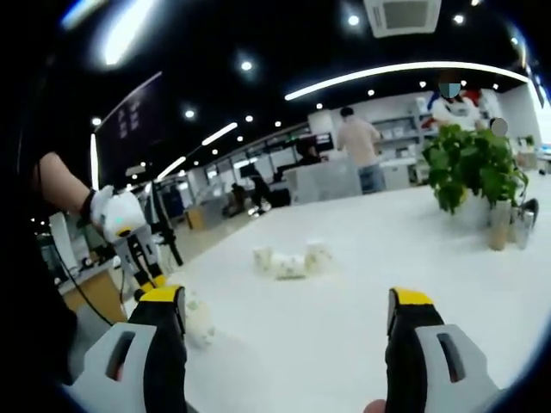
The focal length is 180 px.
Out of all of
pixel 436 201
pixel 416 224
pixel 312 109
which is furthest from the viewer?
pixel 312 109

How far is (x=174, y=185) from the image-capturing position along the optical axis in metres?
5.11

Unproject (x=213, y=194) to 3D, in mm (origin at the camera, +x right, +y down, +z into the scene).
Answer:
(-2187, -454, 5329)

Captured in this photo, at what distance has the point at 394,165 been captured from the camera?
234.3 cm

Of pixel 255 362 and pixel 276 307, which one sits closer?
pixel 255 362

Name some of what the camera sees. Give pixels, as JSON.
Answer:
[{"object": "potted green plant", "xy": [473, 172]}]

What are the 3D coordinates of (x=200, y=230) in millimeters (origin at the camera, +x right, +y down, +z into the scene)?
(-2536, 615, 5036)

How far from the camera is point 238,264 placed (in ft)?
1.99

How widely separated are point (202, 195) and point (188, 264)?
502.2 centimetres

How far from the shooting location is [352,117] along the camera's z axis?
2206 millimetres

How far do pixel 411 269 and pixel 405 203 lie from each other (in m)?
0.52

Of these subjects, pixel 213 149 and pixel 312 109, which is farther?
pixel 213 149

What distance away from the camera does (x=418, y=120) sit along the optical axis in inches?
136.21

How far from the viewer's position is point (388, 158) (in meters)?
4.21

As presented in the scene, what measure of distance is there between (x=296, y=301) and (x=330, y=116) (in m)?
5.37

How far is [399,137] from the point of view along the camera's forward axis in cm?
386.8

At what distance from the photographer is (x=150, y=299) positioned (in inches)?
3.00

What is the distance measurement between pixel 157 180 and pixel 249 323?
6.32m
